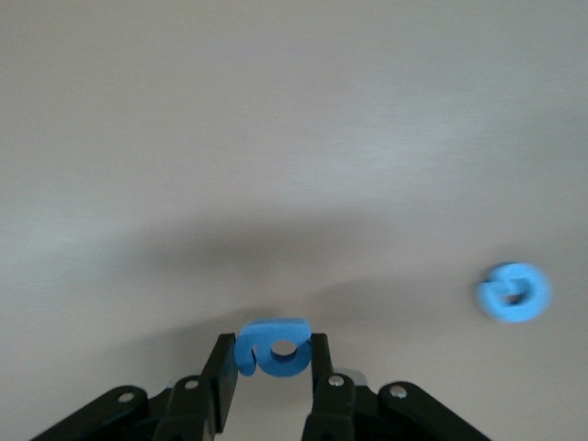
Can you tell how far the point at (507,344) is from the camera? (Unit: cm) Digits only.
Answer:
19.3
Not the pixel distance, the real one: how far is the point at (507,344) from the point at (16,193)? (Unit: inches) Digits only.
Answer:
11.4
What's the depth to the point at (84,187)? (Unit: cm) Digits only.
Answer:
20.0
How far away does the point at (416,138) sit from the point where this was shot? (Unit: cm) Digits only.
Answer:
18.9
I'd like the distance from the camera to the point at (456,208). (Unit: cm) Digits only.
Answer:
19.0
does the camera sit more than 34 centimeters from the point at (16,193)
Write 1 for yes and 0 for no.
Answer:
0
